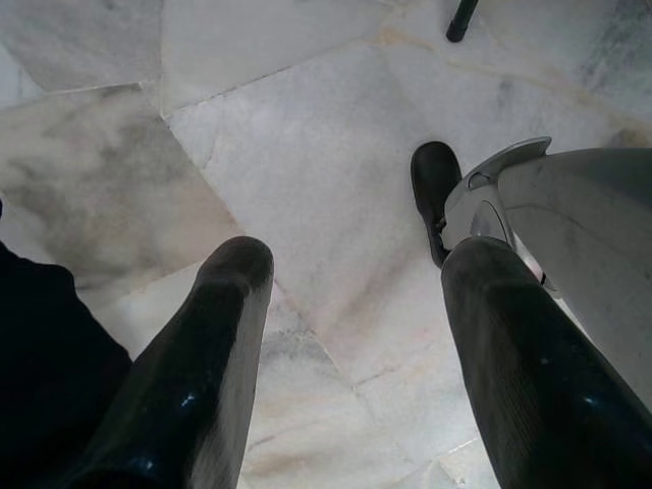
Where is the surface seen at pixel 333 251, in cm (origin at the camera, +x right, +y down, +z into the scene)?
(1.0, 0.5, 61.1)

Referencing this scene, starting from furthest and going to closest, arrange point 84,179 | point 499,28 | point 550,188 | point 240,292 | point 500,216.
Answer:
point 84,179
point 499,28
point 500,216
point 550,188
point 240,292

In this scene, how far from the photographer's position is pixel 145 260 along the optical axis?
635 mm

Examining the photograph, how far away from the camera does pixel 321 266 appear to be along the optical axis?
2.023 ft

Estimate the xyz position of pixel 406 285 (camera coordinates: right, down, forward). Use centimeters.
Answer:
(11.9, 5.6, 61.2)

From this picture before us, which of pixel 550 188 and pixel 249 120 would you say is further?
pixel 249 120

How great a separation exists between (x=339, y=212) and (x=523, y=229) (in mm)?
378

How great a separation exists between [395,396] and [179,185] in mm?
463

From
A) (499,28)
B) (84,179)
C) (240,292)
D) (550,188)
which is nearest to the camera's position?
(240,292)

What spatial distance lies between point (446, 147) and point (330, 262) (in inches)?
9.08

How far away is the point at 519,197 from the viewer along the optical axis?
0.23 m

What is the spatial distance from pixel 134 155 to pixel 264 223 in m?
0.22

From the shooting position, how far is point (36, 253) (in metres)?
0.65

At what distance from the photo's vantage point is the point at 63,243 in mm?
643

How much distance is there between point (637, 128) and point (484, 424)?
0.63 m

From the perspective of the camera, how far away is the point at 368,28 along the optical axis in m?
0.55

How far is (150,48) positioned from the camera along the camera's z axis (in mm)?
572

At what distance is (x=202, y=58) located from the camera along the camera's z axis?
0.57m

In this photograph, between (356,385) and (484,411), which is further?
(356,385)

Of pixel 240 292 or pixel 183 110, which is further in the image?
pixel 183 110

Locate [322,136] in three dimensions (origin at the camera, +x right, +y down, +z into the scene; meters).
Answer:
(-0.006, -0.157, 0.578)

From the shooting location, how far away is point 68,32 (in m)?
0.58

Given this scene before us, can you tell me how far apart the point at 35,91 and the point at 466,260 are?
0.72 metres
